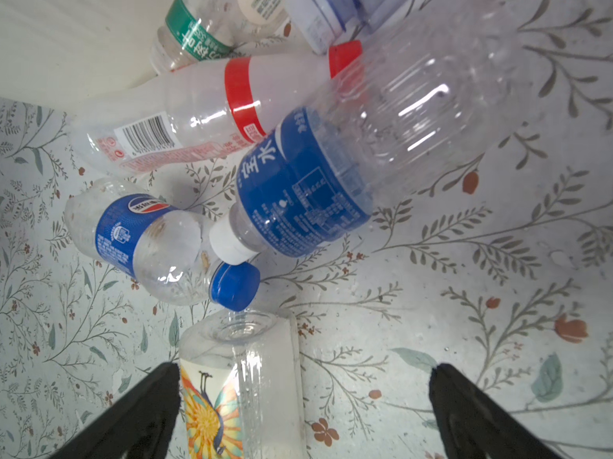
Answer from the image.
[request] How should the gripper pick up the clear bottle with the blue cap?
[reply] Grip it gently around the middle so the thin plastic doesn't get crushed.
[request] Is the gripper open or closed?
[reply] It is open.
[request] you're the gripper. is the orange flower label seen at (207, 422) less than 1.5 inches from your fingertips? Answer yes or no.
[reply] No
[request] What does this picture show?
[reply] Several empty-looking plastic bottles lie on a pale surface with a leafy floral pattern, with two dark gripper fingers at the bottom edge.
